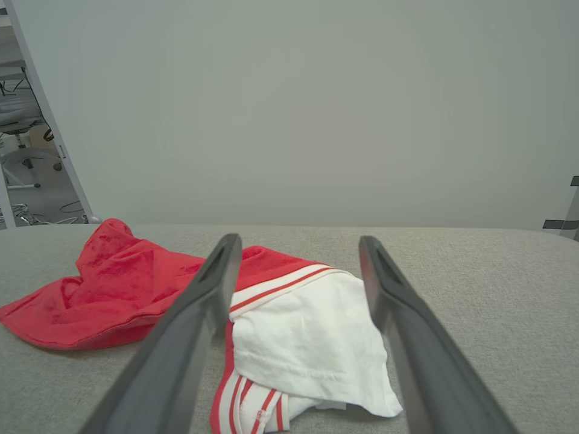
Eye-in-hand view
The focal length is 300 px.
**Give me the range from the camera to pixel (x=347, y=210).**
665 millimetres.

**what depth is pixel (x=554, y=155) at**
521 millimetres.

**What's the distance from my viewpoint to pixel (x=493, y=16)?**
453 millimetres.

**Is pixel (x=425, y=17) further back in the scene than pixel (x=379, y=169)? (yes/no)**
No.

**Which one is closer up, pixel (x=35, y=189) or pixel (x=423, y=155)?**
Pixel (x=423, y=155).

